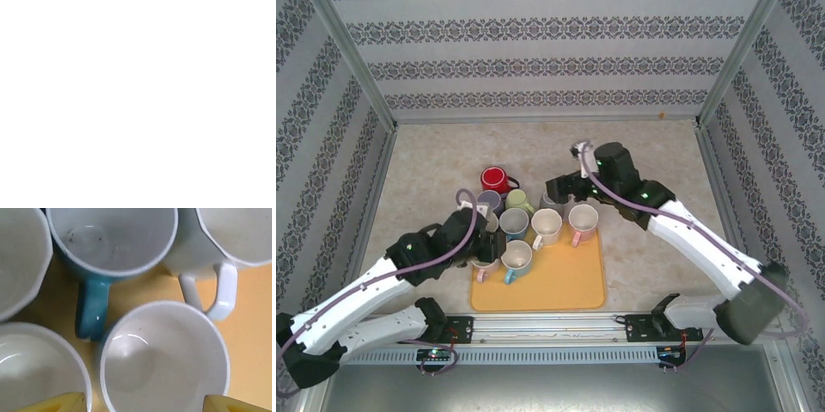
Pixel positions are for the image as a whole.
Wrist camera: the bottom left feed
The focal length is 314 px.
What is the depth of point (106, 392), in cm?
17.0
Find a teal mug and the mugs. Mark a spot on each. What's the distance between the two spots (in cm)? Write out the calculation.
Teal mug: pixel (110, 213), depth ≈ 25.4 cm
Mugs: pixel (164, 372), depth ≈ 24.4 cm
Difference across the image ≈ 13.4 cm
Depth difference = 25.4 - 24.4 = 1.0 cm
Distance = √(difference across the image² + depth difference²) = √(13.4² + 1.0²) = 13.4 cm
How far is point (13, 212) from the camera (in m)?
0.172
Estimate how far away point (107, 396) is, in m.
0.170
